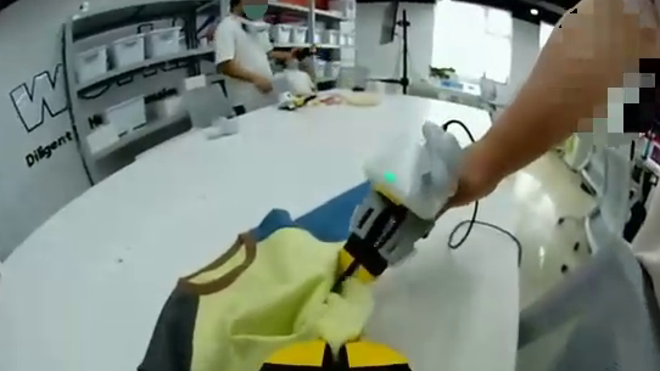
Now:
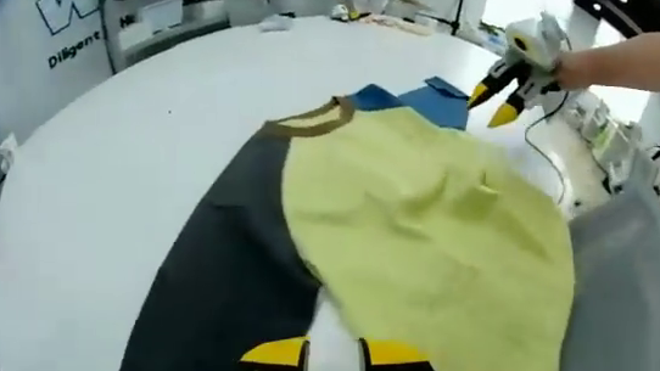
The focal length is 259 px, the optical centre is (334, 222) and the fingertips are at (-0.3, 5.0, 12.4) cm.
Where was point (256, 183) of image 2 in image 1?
[172, 352]
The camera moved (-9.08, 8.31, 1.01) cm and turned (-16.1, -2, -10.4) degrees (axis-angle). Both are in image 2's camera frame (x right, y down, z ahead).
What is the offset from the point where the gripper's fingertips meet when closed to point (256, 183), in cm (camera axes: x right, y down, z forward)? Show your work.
Same point in image 1: (172, 352)
Lens distortion: too large to triangulate
Estimated depth ≈ 25.3 cm
Right of the camera ≈ -8.0 cm
Down from the camera ≈ -4.0 cm
Offset = (right, down, depth) − fingertips = (-8.0, -4.0, 25.3) − (-0.3, 5.0, 12.4) = (-7.7, -9.0, 12.9) cm
Between the fingers? no
